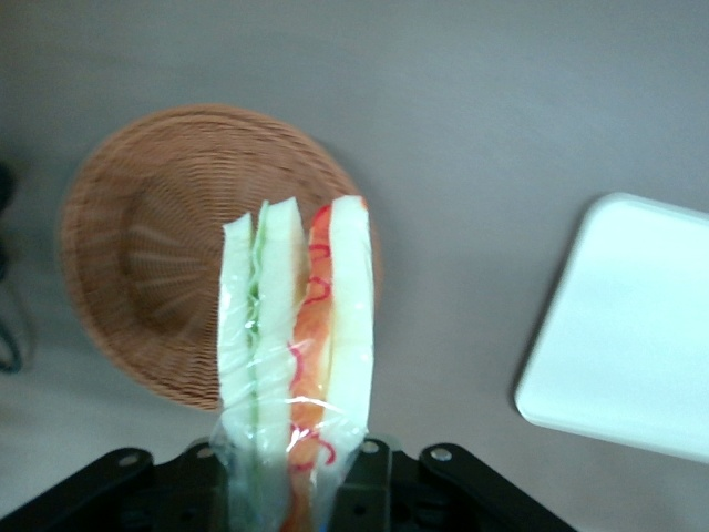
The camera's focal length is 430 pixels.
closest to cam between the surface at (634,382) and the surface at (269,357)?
surface at (269,357)
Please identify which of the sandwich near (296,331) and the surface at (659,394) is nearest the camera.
sandwich near (296,331)
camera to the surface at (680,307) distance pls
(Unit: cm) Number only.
45.6
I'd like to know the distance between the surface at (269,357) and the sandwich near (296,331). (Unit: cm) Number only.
1.0
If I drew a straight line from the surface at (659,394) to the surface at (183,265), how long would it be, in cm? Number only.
54.5
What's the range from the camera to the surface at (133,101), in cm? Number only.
40.1
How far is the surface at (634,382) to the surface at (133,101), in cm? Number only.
60.2
